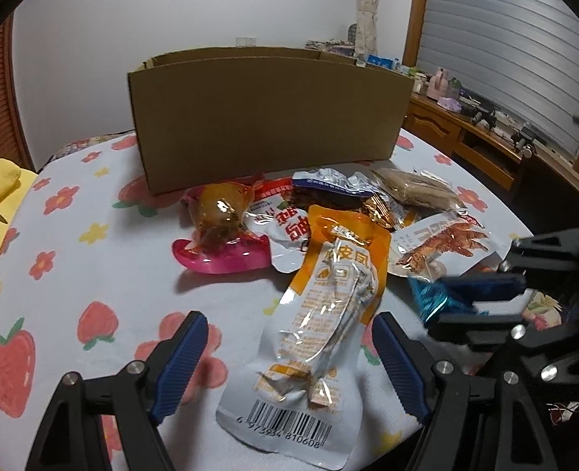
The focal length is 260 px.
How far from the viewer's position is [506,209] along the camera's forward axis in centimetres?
28.5

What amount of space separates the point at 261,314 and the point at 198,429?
7.9 centimetres

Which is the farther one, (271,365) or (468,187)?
(468,187)

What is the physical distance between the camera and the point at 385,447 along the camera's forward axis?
3.63 inches

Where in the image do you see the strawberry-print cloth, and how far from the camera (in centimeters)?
(87, 262), 15.8 centimeters

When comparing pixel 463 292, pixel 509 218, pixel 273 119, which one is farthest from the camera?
pixel 509 218

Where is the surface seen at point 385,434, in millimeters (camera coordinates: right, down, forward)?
(52, 106, 98)

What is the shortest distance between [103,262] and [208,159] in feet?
0.431

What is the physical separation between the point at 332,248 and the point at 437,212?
156mm

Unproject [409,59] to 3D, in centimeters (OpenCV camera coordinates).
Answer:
(91.6, -137.0, 145.1)

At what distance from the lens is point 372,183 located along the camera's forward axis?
10.22 inches

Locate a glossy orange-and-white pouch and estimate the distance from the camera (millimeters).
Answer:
(327, 324), 123 millimeters

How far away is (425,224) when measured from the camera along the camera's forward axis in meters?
0.209

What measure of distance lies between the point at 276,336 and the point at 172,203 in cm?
16.2

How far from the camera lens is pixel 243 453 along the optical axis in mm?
88

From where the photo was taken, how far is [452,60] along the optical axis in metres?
1.193

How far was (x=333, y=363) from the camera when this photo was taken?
4.66 inches

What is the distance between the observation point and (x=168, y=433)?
0.089 metres

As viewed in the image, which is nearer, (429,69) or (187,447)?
(187,447)
